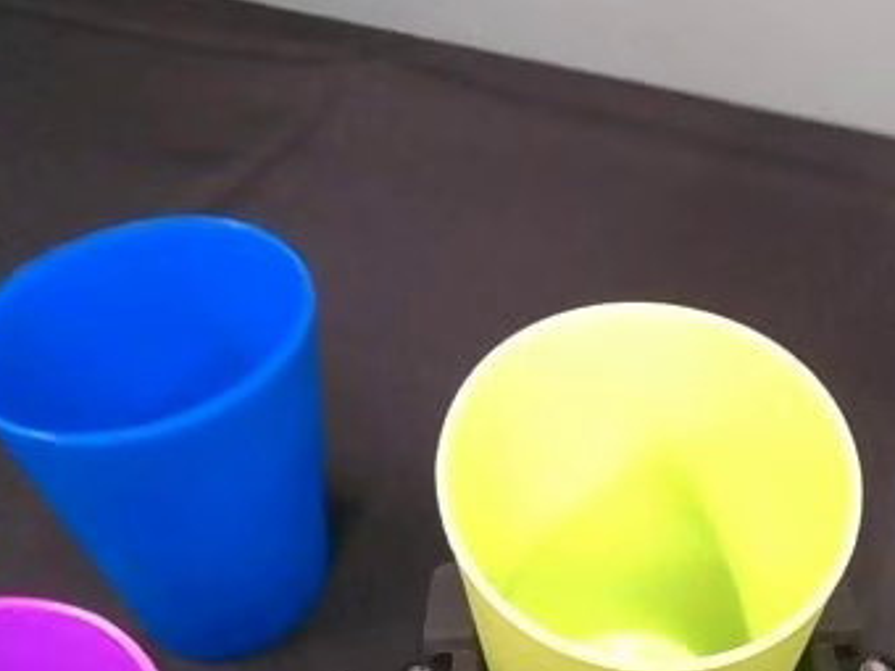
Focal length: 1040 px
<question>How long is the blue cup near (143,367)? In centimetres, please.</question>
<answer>9.1</answer>
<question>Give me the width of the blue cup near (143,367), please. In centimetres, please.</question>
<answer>5.8</answer>
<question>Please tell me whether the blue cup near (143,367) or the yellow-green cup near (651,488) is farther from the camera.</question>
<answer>blue cup</answer>
